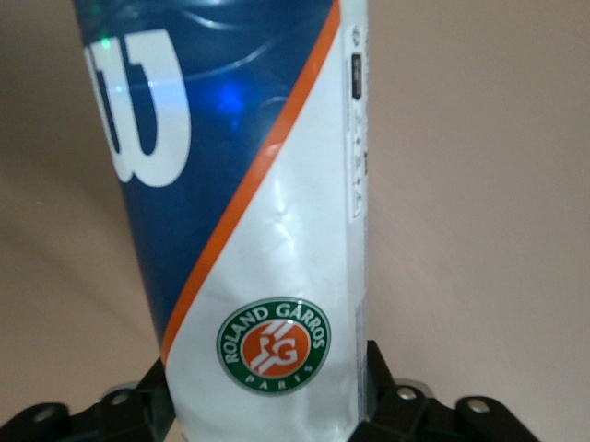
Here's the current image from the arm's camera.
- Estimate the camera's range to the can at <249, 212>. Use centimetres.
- Depth: 8 centimetres.
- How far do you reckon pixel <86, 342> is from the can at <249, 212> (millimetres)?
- The distance is about 255 millimetres.
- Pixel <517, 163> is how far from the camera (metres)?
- It's 0.26 metres away.
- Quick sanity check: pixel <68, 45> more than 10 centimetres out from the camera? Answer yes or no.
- yes
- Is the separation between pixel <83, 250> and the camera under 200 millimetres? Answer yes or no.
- no
